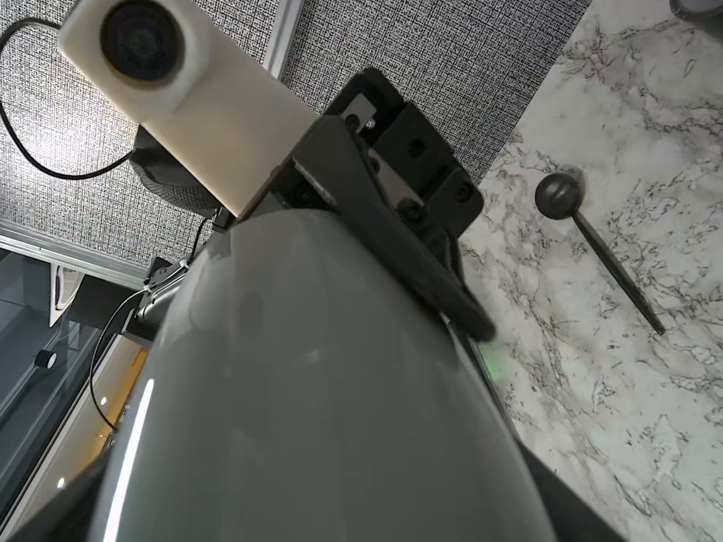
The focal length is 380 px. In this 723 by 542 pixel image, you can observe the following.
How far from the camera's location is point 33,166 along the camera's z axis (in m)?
0.620

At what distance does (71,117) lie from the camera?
58.5 centimetres

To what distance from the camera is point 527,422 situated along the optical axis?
453 mm

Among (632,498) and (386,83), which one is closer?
(386,83)

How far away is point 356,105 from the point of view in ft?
0.466

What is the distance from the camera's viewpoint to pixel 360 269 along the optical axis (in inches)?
3.40

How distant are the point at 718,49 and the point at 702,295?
212 mm

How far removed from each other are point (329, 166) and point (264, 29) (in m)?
0.578

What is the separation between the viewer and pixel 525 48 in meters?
0.624

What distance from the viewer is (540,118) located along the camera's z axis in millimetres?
566

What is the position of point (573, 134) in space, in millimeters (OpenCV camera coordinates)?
(261, -163, 503)

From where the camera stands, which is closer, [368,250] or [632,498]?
[368,250]

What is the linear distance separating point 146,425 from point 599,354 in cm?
42.6

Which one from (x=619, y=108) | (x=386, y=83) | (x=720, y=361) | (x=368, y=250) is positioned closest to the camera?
(x=368, y=250)

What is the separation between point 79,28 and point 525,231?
531 mm

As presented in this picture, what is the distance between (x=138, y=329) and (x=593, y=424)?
47.3 cm

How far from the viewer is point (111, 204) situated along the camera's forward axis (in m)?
0.678

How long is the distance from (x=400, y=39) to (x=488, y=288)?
0.385 metres

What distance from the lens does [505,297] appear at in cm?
53.6

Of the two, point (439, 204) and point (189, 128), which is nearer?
point (189, 128)

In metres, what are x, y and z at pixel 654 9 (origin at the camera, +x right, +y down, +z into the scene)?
(0.317, -0.270, 0.442)

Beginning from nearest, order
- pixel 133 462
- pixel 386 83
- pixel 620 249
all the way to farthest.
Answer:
pixel 133 462 → pixel 386 83 → pixel 620 249

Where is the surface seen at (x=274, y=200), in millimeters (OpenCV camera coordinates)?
(-29, -22, 120)
